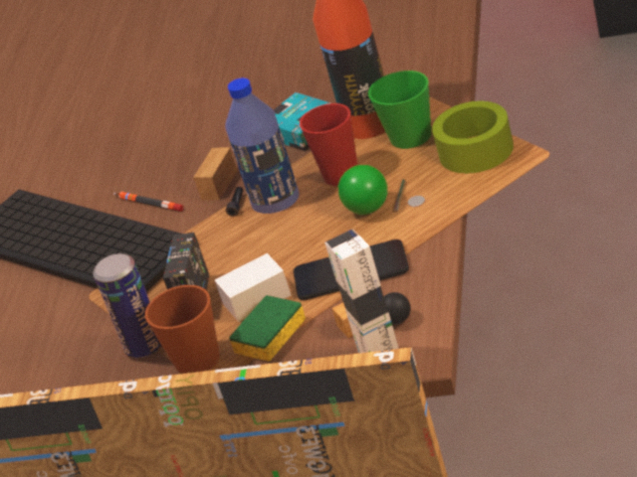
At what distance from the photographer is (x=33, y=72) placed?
9.602 ft

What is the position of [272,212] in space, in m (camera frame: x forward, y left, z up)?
(2.420, 0.064, 0.036)

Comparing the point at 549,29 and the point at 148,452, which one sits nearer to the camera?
the point at 148,452

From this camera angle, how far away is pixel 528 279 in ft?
11.90

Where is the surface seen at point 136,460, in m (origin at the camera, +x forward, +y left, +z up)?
(1.910, 0.197, -0.241)

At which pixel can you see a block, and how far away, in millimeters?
[252,285], 2230 millimeters

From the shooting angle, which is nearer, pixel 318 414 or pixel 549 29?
pixel 318 414

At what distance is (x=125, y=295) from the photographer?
2.17 m

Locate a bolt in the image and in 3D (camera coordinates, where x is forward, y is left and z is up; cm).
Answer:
[234, 203], at (243.2, 11.6, 4.9)

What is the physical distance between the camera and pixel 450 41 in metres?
2.68

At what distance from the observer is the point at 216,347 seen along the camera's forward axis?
2.18m

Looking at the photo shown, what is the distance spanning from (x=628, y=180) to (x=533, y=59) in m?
0.60

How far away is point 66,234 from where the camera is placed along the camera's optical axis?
247.7 centimetres

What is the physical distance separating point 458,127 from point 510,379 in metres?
1.06

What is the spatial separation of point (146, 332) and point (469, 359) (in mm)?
1368

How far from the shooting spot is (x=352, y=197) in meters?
2.33

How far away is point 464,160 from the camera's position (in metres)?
2.37

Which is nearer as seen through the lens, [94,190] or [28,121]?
[94,190]

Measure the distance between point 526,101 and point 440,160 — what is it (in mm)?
1788
